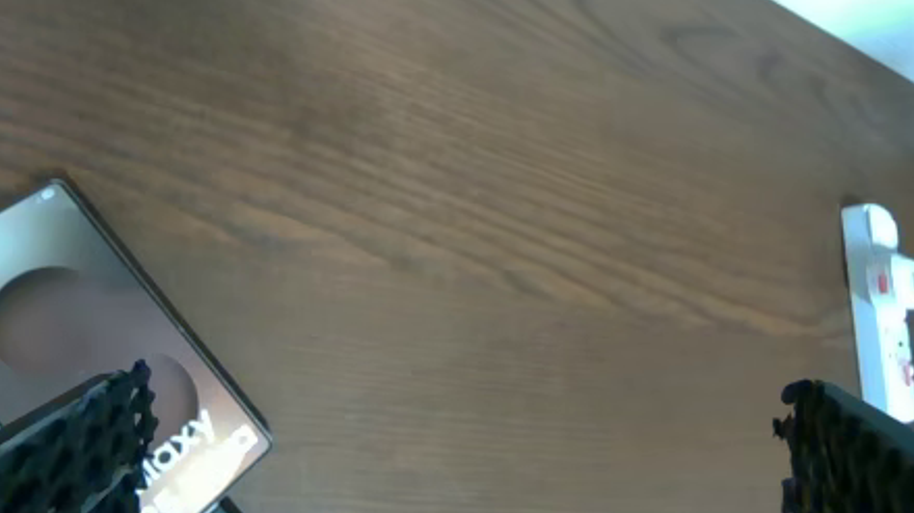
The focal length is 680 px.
Q: Distance from the jaw tips to the phone at (28,300) along the approach axis? Round it.
A: Approximately 0.16 m
Q: The phone at (28,300) sits on which side of the fingers, left or right?
A: Left
